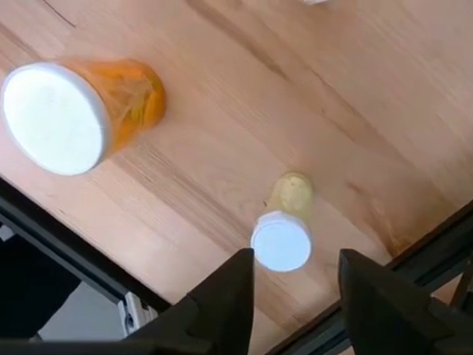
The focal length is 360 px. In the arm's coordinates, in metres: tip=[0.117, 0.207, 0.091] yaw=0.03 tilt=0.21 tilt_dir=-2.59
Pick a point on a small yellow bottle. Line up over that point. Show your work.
Small yellow bottle: at (285, 227)
Going straight down, the gripper lands at: (320, 154)
Offset right in the picture ≈ -0.010 m
Offset up in the picture ≈ -0.011 m
Picture right, in the arm's axes = (cos(yaw), sin(yaw)) = (cos(0.03), sin(0.03)) = (1.000, 0.030)
Picture up, in the arm's axes = (-sin(yaw), cos(yaw)) = (-0.030, 1.000)
Move = offset right * picture right + offset up * picture up = -0.010 * (1.000, 0.030) + (-0.011) * (-0.030, 1.000) = (-0.010, -0.011) m
New position = tip + move = (0.117, 0.207) + (-0.010, -0.011) = (0.107, 0.196) m
Length of the move = sqrt((-0.010)^2 + (-0.011)^2) = 0.015 m
Lined up before the move (within 0.02 m)? 0.015 < 0.02, so yes
